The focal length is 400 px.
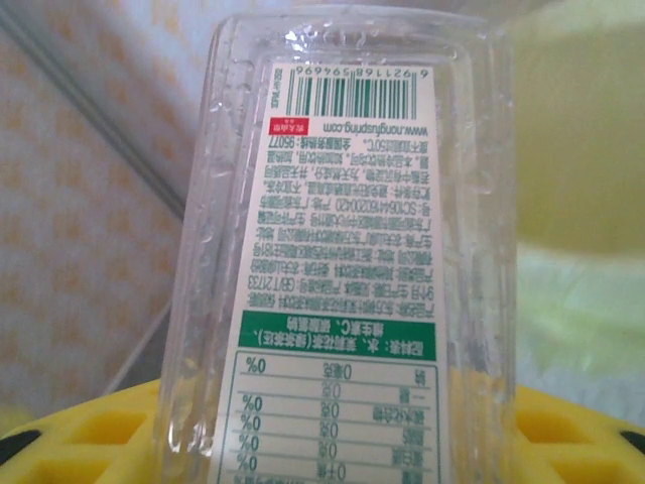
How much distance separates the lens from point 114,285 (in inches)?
30.71

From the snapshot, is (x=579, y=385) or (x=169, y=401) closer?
(x=169, y=401)

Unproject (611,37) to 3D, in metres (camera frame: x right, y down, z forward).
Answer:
(0.213, -0.151, 0.293)

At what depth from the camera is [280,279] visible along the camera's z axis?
2.45 inches

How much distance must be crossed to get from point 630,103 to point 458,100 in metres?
0.342

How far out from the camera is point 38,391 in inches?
26.36

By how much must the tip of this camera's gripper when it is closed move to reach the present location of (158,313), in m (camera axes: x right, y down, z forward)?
(-0.367, 0.127, 0.762)

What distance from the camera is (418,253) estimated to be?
0.063 metres

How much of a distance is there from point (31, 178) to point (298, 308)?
794 mm

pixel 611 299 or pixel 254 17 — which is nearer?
pixel 254 17

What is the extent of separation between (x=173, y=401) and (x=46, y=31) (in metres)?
0.825

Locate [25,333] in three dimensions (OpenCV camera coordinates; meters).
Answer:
(-0.507, 0.159, 0.657)

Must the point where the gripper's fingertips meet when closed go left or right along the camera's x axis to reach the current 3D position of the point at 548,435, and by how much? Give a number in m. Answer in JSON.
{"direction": "right", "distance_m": 0.040}

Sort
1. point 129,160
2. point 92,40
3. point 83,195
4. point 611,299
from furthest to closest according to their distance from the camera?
point 129,160, point 83,195, point 92,40, point 611,299

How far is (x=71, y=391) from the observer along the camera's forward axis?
711 mm

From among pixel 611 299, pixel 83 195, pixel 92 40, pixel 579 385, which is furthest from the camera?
pixel 83 195

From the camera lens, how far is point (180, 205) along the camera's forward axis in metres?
0.881

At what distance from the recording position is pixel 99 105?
2.409ft

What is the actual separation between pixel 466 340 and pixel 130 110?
0.809 meters

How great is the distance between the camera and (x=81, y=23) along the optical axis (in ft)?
2.003

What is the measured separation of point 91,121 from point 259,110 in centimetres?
82.5

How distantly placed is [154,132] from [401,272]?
0.794 metres

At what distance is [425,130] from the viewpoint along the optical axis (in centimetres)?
6.8

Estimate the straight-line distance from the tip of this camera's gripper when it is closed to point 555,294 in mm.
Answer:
122

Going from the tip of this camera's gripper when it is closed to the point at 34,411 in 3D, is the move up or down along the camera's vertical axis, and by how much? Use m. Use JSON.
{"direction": "down", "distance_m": 0.260}

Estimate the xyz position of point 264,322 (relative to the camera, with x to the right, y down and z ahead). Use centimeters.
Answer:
(-0.9, 1.3, 6.0)

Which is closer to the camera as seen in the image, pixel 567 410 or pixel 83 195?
pixel 567 410
